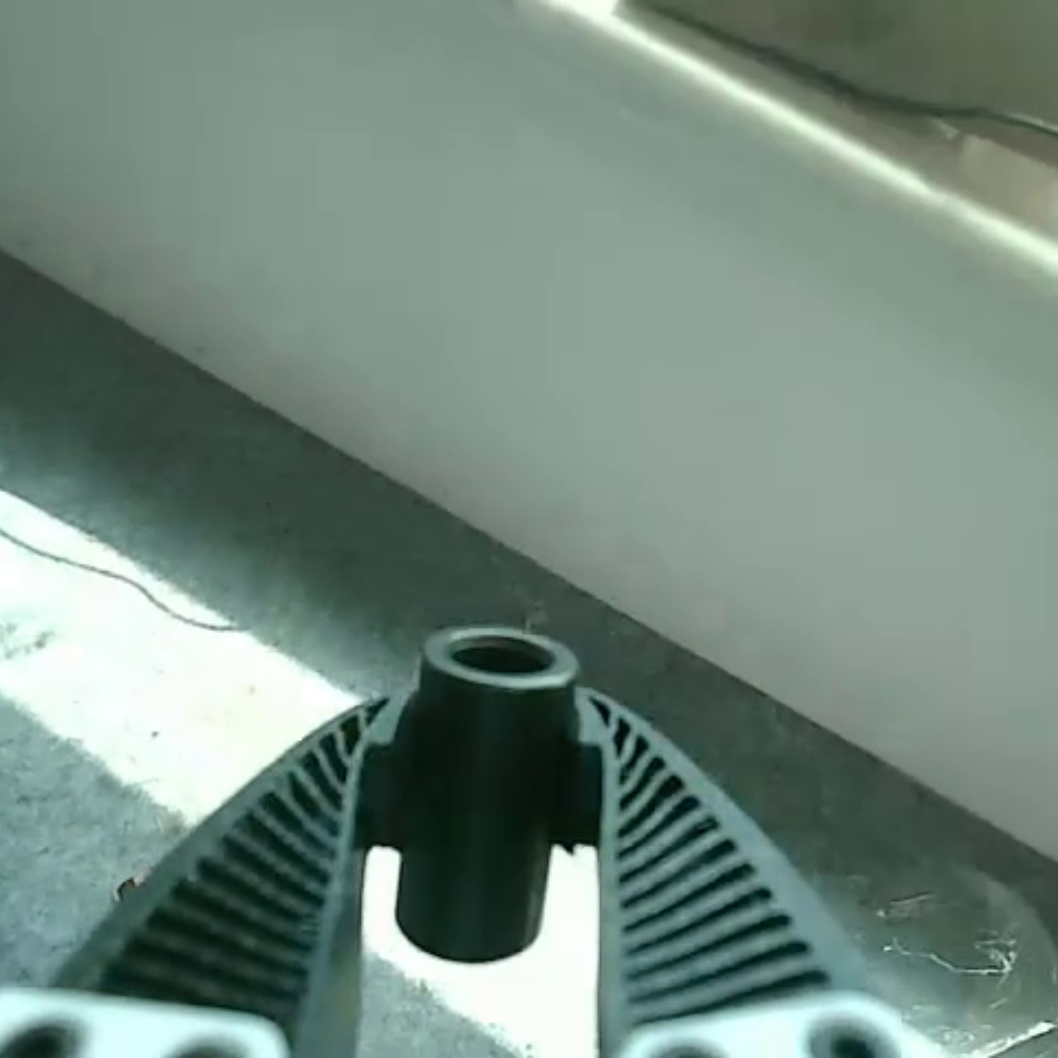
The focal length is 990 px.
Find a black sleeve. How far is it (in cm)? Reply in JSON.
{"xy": [481, 794], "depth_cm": 11.7}
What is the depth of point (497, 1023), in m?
0.377
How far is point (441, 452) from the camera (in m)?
0.522
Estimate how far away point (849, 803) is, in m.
0.493
